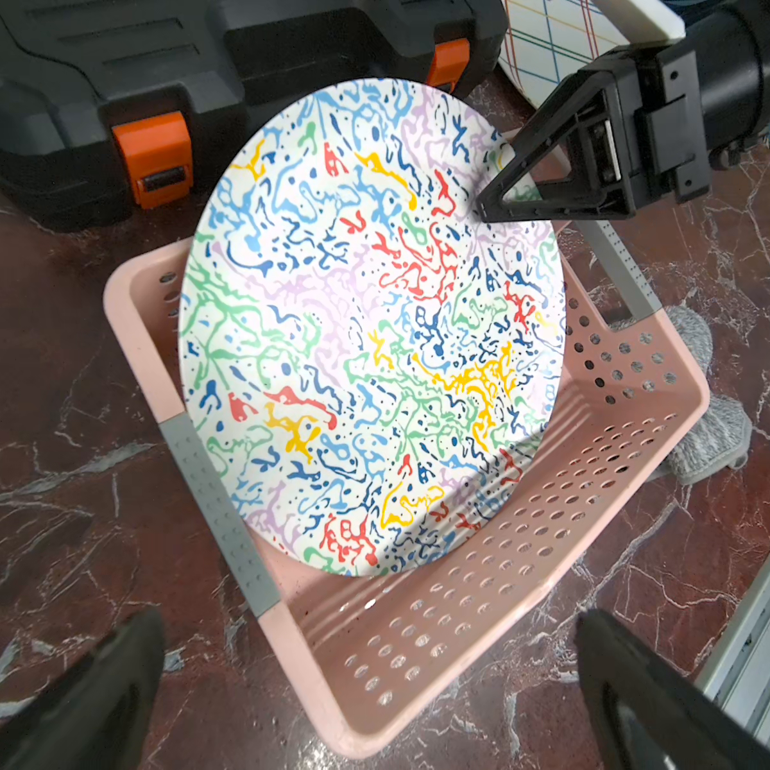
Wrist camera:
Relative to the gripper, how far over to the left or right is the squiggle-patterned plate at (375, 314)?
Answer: 0.2 inches right
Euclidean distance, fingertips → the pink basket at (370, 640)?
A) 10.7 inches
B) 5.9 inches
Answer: B) 5.9 inches
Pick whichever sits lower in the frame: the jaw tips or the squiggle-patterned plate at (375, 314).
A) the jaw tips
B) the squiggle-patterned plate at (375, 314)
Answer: A) the jaw tips
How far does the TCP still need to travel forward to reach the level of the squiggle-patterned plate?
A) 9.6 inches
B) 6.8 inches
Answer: B) 6.8 inches
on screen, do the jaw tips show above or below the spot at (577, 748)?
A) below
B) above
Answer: B) above
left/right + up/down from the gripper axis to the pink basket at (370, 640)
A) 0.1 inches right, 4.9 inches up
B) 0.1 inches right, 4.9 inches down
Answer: B) 0.1 inches right, 4.9 inches down
